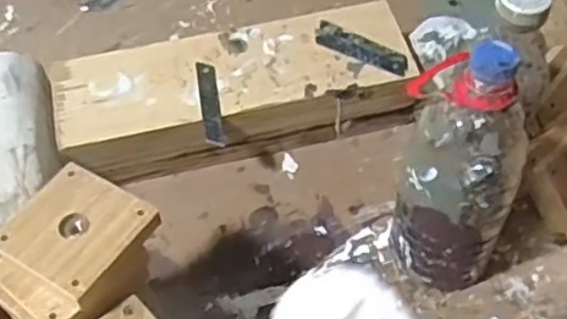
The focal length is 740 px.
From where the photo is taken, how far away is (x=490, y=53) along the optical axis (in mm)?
483

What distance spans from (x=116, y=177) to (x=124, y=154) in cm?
2.6

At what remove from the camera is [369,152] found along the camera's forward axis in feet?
2.42

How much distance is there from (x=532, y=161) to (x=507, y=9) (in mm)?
156

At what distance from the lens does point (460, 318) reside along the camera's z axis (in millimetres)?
620

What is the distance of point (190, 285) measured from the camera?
64.7cm

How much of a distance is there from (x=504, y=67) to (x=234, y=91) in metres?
0.29

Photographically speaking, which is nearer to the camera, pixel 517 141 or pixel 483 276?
pixel 517 141

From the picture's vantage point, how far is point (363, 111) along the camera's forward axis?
717 millimetres

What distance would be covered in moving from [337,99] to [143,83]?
0.603ft

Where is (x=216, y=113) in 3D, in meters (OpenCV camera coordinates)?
(-0.061, -0.042, 0.679)

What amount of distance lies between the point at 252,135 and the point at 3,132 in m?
0.22

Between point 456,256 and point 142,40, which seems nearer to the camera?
point 456,256

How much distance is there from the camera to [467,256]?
0.59 m

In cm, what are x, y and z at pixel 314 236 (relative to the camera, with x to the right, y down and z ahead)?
(2.9, 7.1, 67.5)

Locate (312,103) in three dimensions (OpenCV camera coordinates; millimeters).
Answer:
(27, -52, 692)

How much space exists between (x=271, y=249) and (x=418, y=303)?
0.458ft

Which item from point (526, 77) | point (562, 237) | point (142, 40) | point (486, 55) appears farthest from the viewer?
point (142, 40)

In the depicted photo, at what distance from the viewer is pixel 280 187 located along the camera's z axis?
715mm

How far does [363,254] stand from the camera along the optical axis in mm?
665

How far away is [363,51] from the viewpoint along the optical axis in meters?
0.72

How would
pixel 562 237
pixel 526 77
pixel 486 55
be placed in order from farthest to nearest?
pixel 562 237
pixel 526 77
pixel 486 55

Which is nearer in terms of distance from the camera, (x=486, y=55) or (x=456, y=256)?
(x=486, y=55)
